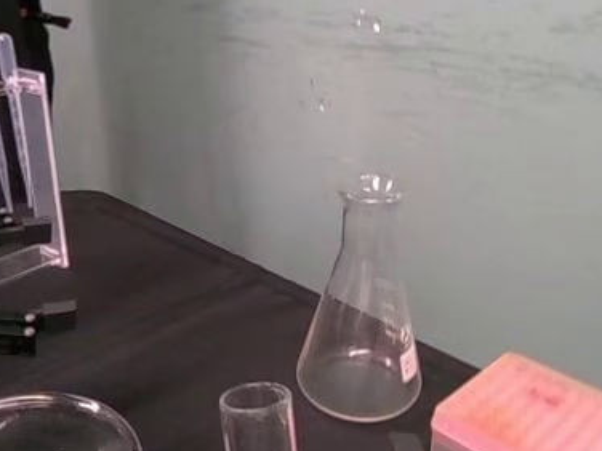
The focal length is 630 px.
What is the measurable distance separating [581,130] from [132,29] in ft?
2.74

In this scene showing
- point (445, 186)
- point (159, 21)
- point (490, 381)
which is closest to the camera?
point (490, 381)

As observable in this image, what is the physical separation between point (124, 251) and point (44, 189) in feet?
0.36

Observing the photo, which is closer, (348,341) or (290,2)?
(348,341)

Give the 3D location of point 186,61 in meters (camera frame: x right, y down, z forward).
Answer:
(-0.201, -0.286, 1.088)

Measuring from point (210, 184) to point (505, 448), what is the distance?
0.86m

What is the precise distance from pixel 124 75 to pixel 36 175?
708 millimetres

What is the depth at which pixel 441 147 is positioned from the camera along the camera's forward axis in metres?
0.79

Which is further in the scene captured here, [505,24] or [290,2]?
[290,2]

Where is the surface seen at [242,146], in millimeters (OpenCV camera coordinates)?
(-99, -131, 1046)

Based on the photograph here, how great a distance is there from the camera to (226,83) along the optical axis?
1033 mm

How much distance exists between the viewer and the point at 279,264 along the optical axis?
106.3 centimetres

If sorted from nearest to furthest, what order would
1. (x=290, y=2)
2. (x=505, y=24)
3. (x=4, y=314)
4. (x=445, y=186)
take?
(x=4, y=314)
(x=505, y=24)
(x=445, y=186)
(x=290, y=2)

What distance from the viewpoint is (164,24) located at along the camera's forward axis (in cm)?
110.4

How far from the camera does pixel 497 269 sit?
784 millimetres

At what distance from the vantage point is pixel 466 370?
485 mm

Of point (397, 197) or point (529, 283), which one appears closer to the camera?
point (397, 197)

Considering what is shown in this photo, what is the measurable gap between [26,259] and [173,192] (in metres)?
0.63

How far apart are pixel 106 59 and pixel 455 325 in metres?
0.87

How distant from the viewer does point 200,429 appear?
0.41 m

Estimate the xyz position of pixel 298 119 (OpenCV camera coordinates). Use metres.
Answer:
(-0.006, -0.157, 0.942)

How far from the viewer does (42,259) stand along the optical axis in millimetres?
619

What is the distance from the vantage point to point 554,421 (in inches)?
13.86
